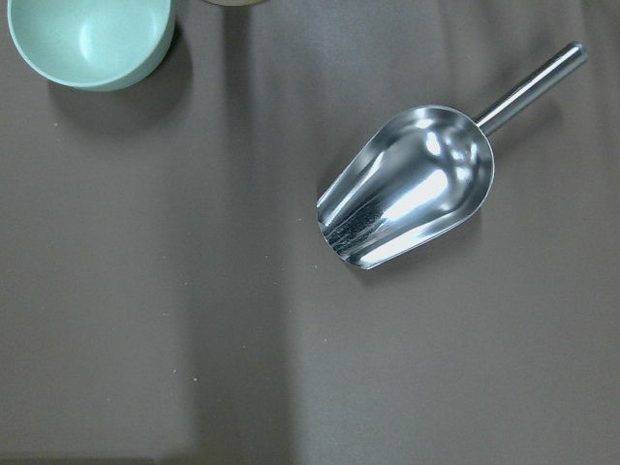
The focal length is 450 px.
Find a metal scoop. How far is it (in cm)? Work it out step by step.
Location: (420, 178)
Edge pixels: (418, 107), (492, 181)
Apparent size = √((492 - 418)² + (181 - 107)²) = 105 px
Real size ≈ 8.1 cm
Depth = focal length × real size / apparent size = 450 × 8.1 / 105 = 34.7 cm
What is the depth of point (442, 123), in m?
0.352
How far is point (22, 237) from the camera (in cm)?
40.2
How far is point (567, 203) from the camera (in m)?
0.373
